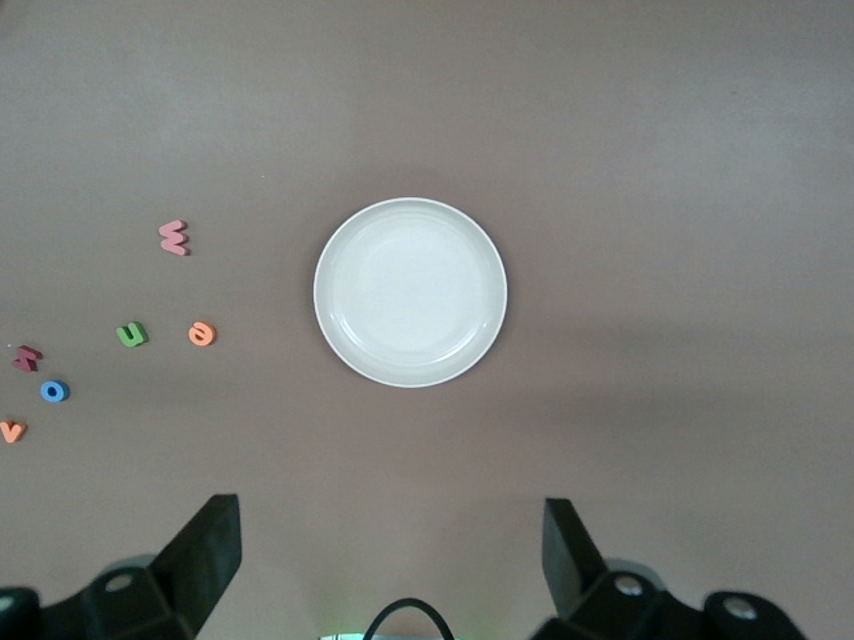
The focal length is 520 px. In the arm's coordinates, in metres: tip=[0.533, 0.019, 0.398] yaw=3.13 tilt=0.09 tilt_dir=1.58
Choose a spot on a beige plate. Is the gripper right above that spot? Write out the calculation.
Beige plate: pixel (411, 292)
Spot straight below the gripper: (415, 300)
Gap right in the picture ~ -0.004 m
Gap up in the picture ~ 0.008 m
Picture right, in the arm's axes = (cos(yaw), sin(yaw)) = (cos(3.13), sin(3.13)) = (-1.000, 0.012)
Picture up, in the arm's axes = (-sin(yaw), cos(yaw)) = (-0.012, -1.000)
Move = gap right * picture right + gap up * picture up = -0.004 * (-1.000, 0.012) + 0.008 * (-0.012, -1.000) = (0.004, -0.008) m
Goal = tip + move = (0.533, 0.019) + (0.004, -0.008) = (0.537, 0.011) m
Distance to move = sqrt(0.004**2 + (-0.008)**2) = 0.009 m
Lined up (within 0.02 m)? 0.009 < 0.02, so yes
